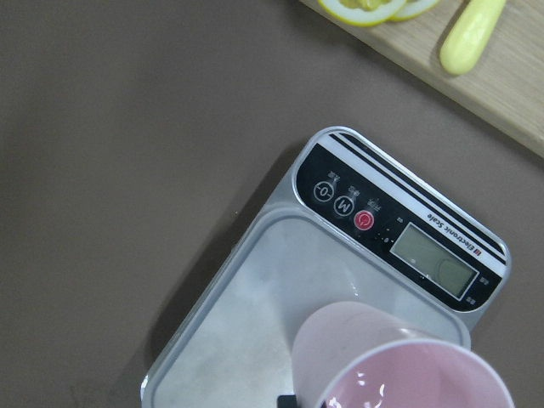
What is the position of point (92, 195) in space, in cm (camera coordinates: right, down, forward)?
(-10.8, -0.6, 23.7)

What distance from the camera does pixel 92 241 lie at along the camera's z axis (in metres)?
0.239

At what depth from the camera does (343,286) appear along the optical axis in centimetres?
21.7

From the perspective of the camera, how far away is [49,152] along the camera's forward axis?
23.3 centimetres

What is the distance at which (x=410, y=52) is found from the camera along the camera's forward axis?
0.231 m

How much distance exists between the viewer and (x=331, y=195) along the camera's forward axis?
226mm

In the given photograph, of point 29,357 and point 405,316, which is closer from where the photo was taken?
point 405,316

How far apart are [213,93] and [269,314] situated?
133 mm

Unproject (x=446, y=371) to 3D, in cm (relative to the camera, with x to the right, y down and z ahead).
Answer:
(8.2, 7.8, 18.5)

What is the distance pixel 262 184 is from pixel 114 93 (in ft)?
0.336

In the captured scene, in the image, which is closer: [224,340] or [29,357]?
[224,340]

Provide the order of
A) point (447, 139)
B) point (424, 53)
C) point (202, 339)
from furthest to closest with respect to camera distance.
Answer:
point (447, 139) → point (424, 53) → point (202, 339)

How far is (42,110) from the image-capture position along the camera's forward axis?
0.231 m

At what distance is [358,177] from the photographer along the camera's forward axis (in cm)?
22.9

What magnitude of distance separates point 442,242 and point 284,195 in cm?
10.0

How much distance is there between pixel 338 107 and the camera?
0.803ft

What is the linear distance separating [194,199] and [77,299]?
94mm

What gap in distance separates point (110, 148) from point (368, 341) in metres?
0.179

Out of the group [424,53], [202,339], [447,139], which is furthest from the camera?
[447,139]

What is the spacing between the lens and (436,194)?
0.773 feet

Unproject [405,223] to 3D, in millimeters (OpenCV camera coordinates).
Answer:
(78, 10, 233)

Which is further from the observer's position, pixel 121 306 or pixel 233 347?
pixel 121 306

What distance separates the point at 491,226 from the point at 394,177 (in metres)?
0.083
